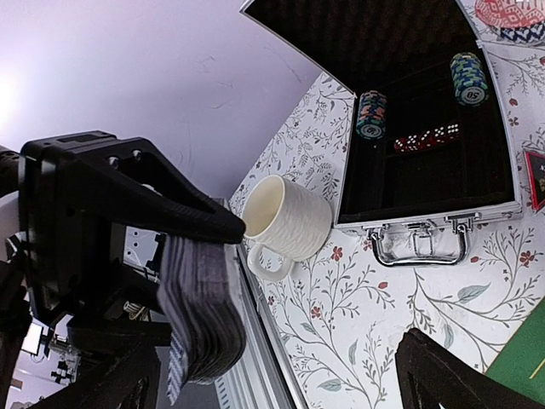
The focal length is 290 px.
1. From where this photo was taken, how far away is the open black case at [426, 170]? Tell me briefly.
The open black case at [426, 170] sits 28.6 centimeters from the camera.
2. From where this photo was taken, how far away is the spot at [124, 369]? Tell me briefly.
The spot at [124, 369] sits 7.2 centimeters from the camera.
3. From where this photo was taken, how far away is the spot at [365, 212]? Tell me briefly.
The spot at [365, 212] sits 29.3 centimeters from the camera.
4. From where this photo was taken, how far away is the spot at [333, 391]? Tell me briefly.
The spot at [333, 391] sits 26.3 centimeters from the camera.
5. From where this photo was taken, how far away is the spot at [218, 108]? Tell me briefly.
The spot at [218, 108] sits 62.4 centimeters from the camera.
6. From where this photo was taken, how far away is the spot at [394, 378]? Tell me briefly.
The spot at [394, 378] sits 22.2 centimeters from the camera.
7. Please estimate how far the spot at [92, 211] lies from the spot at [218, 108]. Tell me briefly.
The distance separating the spot at [92, 211] and the spot at [218, 108] is roughly 57.2 centimeters.
